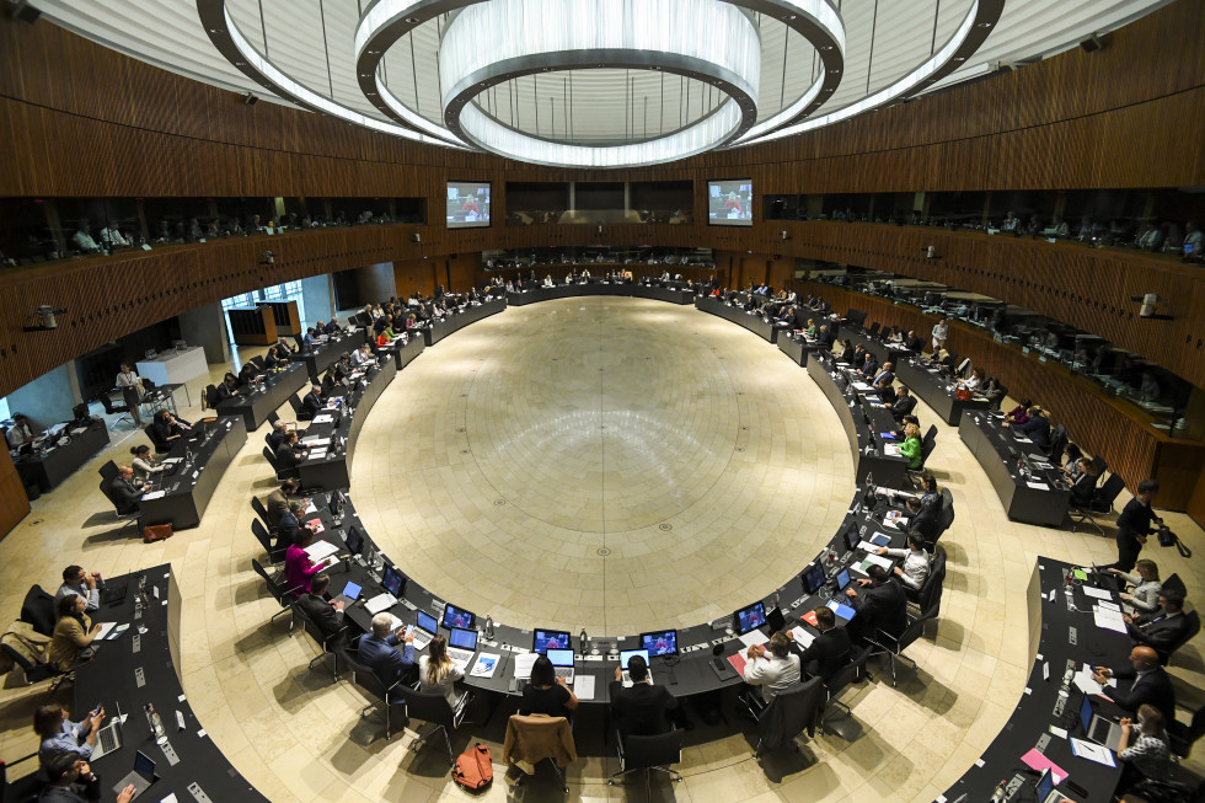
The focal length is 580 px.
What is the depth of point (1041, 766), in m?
4.238
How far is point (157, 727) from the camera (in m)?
4.613
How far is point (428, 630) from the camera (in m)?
5.723
